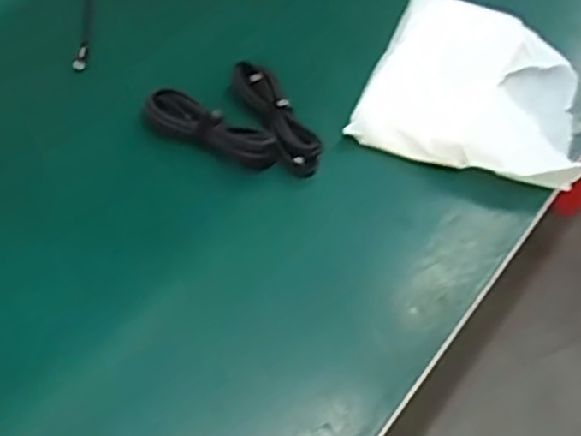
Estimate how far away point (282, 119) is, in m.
0.507
